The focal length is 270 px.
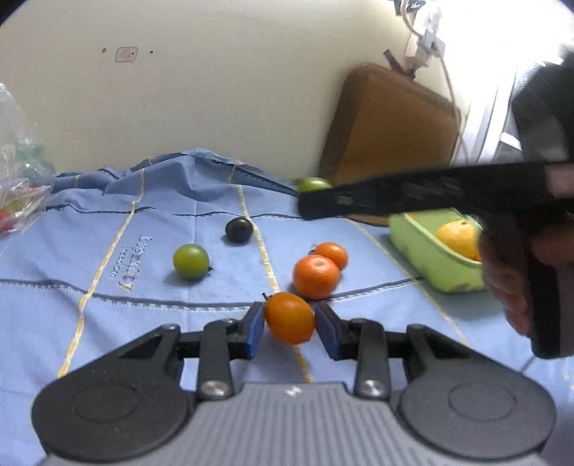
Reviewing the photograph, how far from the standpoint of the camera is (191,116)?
0.35m

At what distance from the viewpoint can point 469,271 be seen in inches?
9.22

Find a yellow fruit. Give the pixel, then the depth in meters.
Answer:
[457,238], 0.293 meters

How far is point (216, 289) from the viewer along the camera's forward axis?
212mm

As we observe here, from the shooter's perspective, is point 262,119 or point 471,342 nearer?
point 471,342

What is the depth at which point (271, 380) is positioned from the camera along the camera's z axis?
150 millimetres

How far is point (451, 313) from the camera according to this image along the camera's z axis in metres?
0.24

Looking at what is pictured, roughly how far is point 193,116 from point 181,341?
373 mm

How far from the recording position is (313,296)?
0.22 m

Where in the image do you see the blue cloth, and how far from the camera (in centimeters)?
(150,287), 19.4 centimeters

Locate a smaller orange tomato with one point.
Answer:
(332, 253)

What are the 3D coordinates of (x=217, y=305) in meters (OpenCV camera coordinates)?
(-0.058, 0.046, 0.196)

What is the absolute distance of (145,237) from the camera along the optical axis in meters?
0.26

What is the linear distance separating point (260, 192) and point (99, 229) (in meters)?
0.23

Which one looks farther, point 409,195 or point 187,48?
point 187,48

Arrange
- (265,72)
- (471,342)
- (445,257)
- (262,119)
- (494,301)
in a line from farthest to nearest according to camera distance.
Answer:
(262,119) > (265,72) > (494,301) > (445,257) > (471,342)

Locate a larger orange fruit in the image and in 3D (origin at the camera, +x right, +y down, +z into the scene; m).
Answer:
[315, 271], at (0.018, 0.020, 0.213)

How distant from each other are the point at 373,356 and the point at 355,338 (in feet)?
0.09

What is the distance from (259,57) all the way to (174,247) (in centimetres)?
31.6

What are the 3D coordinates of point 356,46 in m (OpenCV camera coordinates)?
(0.112, -0.358, 0.369)

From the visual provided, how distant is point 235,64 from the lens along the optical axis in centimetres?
33.2

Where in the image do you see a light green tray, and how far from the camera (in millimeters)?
[427, 251], 271 millimeters

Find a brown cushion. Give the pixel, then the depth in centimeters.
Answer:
(391, 118), 44.9 centimeters
